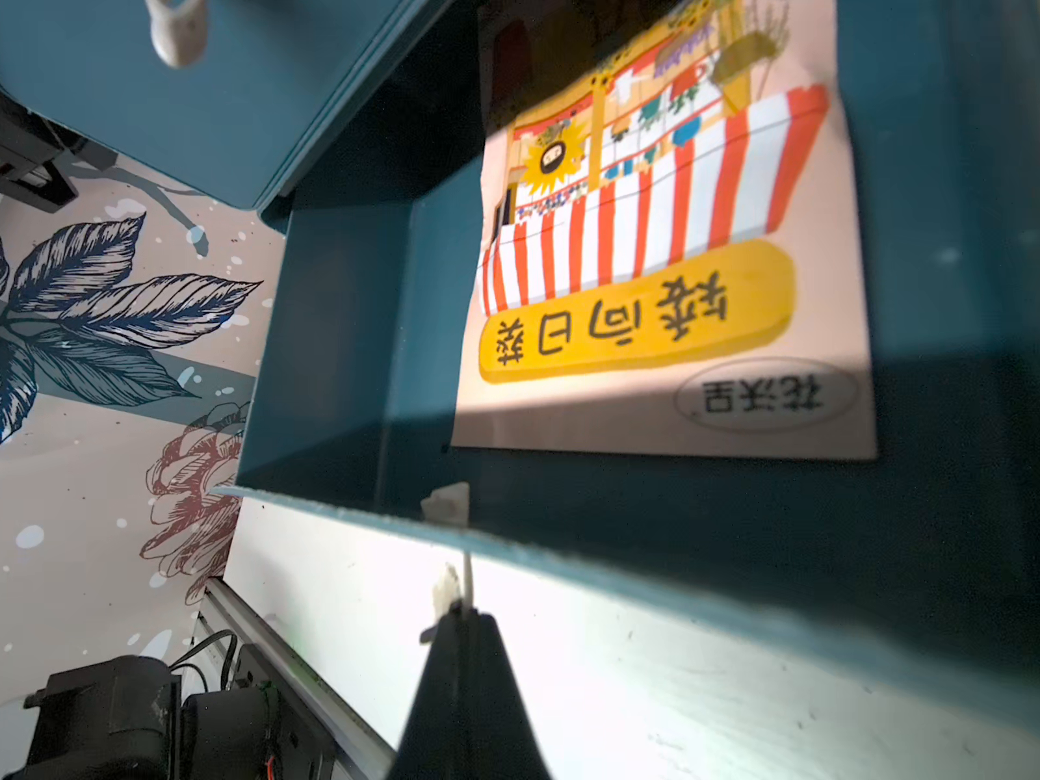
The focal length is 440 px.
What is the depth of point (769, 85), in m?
0.093
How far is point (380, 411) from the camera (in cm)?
17.9
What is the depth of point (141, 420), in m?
0.582
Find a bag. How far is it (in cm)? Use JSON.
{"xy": [667, 270], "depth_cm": 10.3}
